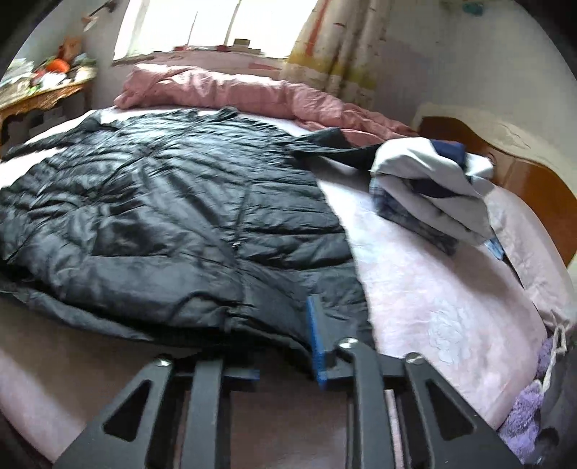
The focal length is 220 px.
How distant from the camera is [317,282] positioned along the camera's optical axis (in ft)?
0.560

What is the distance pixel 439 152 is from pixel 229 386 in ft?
1.414

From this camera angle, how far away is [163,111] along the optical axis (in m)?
0.694

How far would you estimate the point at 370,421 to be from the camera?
0.043 m

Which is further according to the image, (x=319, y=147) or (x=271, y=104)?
(x=271, y=104)

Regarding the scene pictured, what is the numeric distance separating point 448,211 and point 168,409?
0.389m

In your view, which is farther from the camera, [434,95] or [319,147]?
[434,95]

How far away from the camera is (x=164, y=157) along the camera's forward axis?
0.904 feet

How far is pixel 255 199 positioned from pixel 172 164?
0.132m

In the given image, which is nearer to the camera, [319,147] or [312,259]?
[312,259]

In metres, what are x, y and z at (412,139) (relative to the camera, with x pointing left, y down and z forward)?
(-0.233, -0.195, 0.335)

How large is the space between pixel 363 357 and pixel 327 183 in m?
0.349

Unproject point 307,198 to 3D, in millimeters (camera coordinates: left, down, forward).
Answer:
(-26, -60, 286)

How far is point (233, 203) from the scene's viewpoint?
225 mm

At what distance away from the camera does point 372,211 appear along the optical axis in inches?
13.37

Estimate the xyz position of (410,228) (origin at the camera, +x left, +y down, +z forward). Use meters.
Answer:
(-0.207, -0.027, 0.334)

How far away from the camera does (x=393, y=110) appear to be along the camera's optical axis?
1230 mm

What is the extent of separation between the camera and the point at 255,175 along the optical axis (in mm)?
309

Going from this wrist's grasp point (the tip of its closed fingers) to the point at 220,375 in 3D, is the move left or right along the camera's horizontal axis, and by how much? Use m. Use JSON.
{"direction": "left", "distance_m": 0.024}

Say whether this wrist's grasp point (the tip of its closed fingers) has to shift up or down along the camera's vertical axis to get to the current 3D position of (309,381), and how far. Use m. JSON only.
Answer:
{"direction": "down", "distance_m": 0.050}

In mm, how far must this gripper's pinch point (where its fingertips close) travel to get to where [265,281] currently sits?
26

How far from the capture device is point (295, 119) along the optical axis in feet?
3.263

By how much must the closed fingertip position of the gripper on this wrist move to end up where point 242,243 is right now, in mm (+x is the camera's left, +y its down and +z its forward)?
(38, -37, 53)

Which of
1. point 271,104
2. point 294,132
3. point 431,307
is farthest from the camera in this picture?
point 271,104

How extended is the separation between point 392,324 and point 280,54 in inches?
62.08

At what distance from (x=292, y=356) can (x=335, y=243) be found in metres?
0.138

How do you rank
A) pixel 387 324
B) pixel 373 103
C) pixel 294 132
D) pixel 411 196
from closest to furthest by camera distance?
pixel 387 324
pixel 411 196
pixel 294 132
pixel 373 103
